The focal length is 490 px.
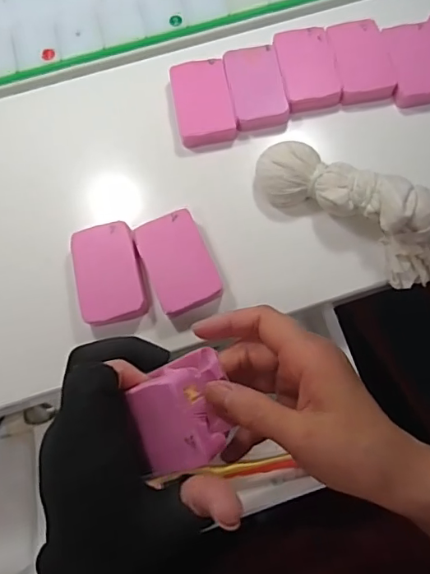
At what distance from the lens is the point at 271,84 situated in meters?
0.387

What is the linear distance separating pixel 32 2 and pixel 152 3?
109mm

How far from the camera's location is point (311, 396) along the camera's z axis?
0.263 meters

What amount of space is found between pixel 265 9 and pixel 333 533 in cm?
42.1

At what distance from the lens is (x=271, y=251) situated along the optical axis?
37.5 centimetres

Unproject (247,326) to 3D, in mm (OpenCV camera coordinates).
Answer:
(21, 20, 288)

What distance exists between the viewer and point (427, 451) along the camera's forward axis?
0.860 ft

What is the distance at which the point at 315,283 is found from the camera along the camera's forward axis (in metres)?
0.367

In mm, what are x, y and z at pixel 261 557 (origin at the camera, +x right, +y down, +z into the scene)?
(34, 175, 348)

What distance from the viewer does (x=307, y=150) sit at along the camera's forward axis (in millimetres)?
361

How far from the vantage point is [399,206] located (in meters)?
0.318

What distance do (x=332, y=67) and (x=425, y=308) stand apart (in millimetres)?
443

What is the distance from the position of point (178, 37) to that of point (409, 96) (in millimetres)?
206

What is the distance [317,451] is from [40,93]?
0.363 m

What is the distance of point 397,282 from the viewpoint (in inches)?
13.92

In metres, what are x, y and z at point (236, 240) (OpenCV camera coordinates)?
(0.019, -0.040, 0.378)

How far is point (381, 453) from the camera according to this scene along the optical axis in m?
0.244

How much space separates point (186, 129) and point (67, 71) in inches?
4.98
